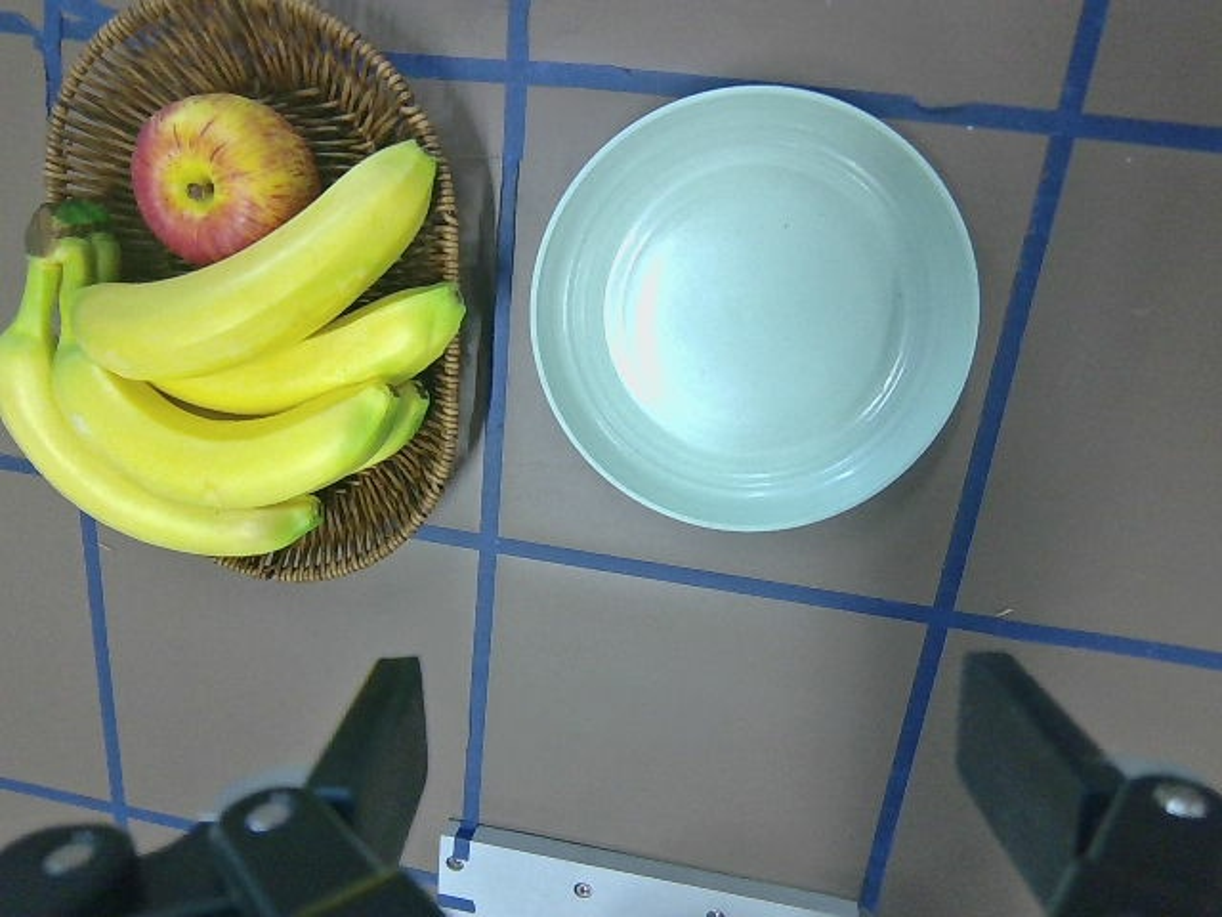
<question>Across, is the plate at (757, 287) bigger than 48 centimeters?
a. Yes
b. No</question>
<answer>b</answer>
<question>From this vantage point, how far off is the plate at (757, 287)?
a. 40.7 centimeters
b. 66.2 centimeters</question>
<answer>a</answer>
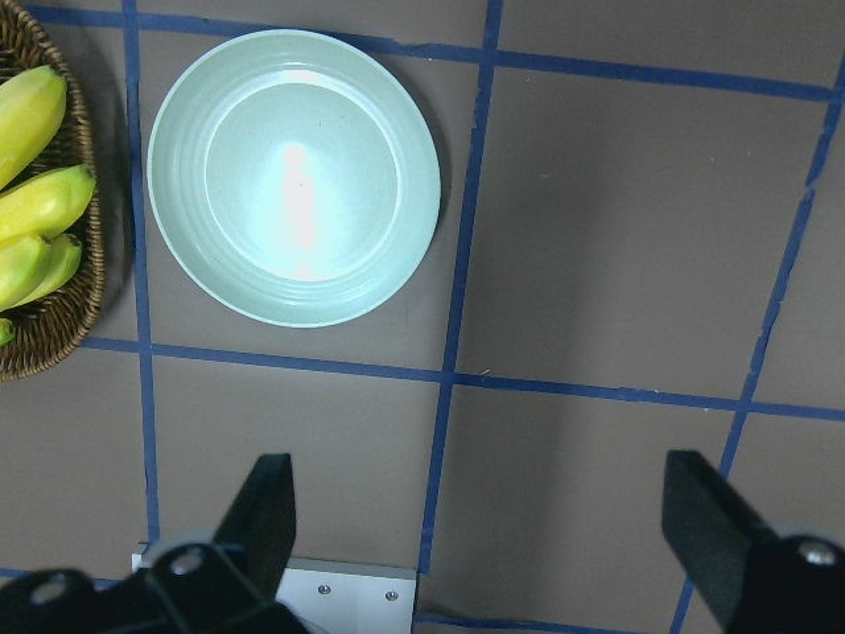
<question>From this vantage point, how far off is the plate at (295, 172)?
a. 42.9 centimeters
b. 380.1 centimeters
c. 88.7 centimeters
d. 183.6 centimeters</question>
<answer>a</answer>
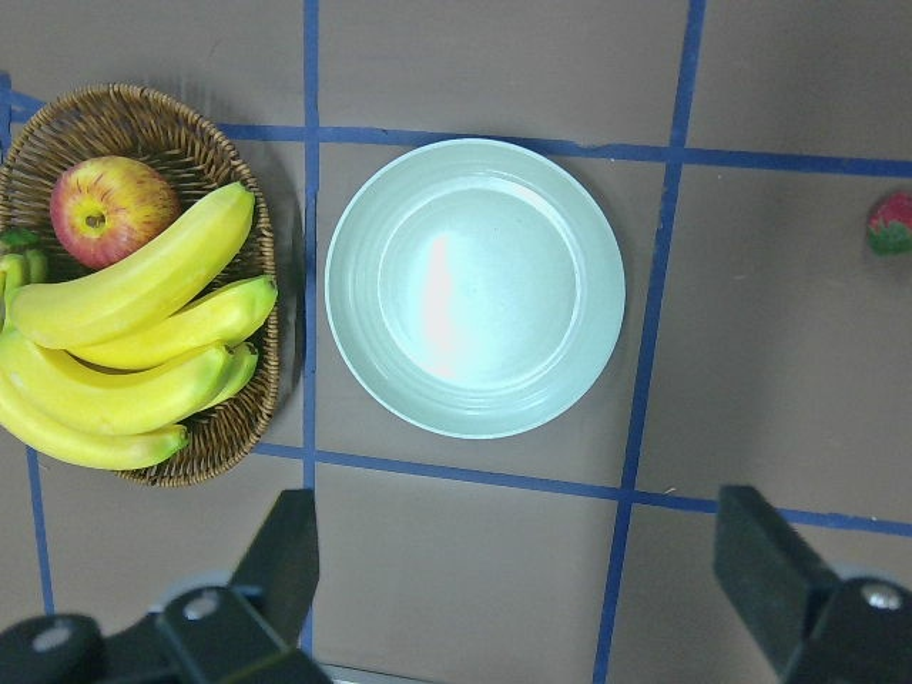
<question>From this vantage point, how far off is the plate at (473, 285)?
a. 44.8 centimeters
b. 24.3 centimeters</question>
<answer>a</answer>
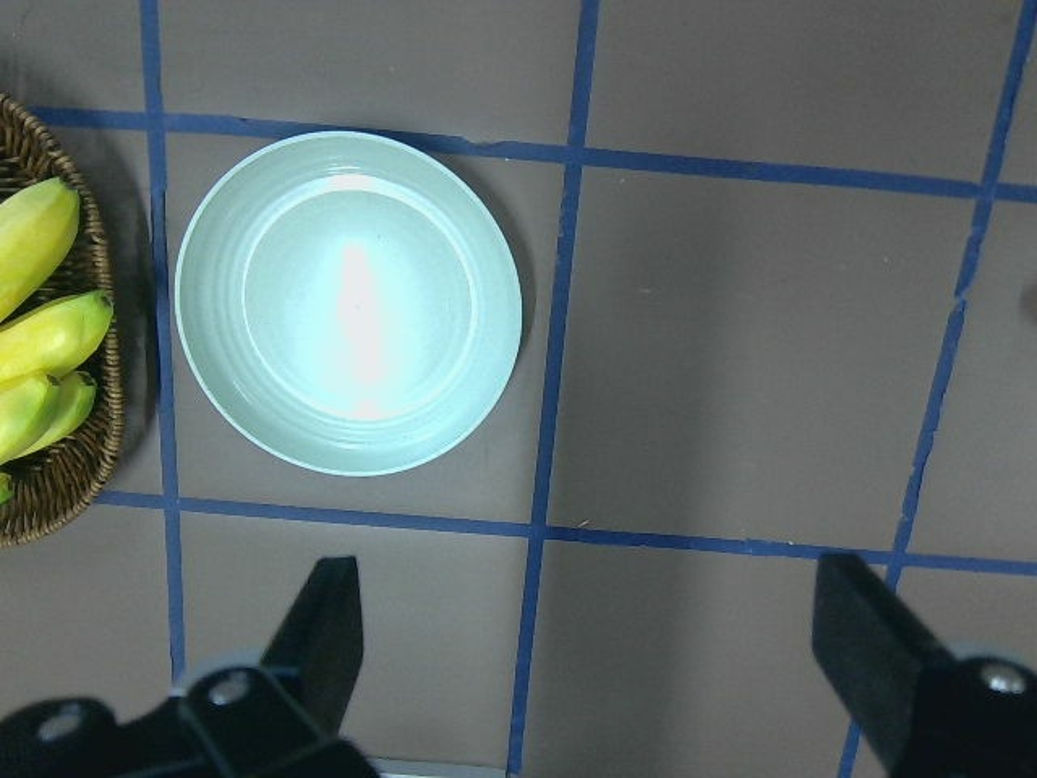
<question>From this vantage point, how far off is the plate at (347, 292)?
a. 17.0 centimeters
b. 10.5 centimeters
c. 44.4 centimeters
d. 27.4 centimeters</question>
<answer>c</answer>
